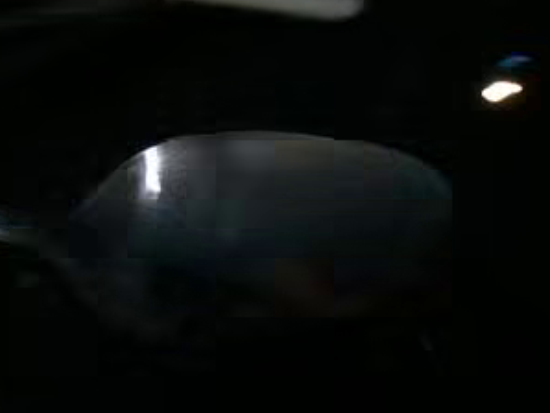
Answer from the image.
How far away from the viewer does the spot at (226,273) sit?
0.10 m.

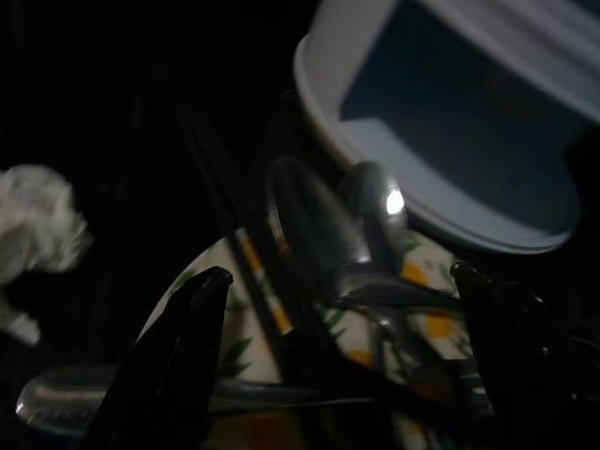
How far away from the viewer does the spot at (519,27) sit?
0.14 m.

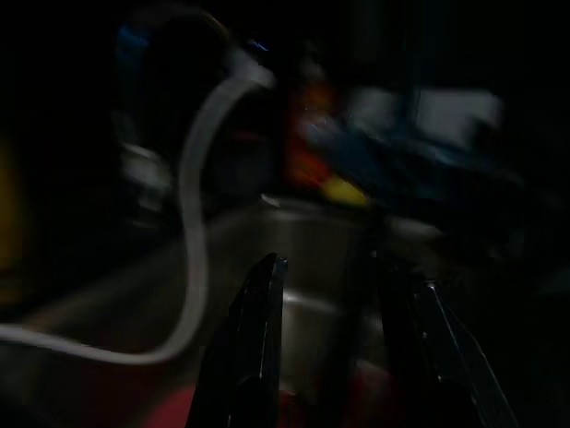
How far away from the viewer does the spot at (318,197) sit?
0.70 m.

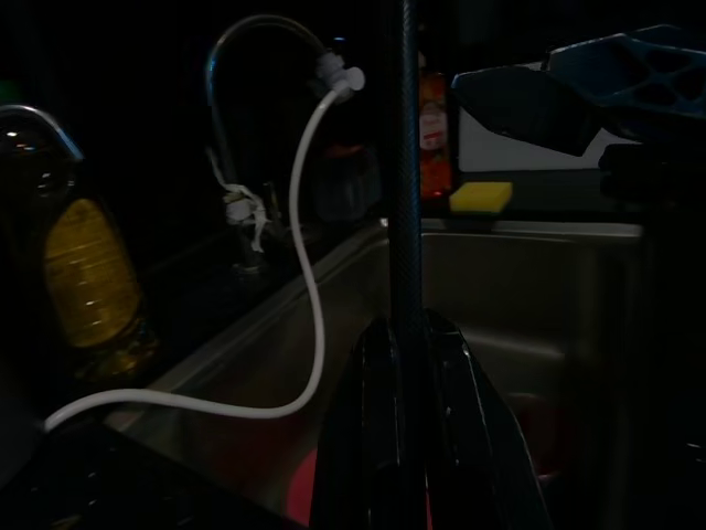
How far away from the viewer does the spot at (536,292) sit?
0.64 m.

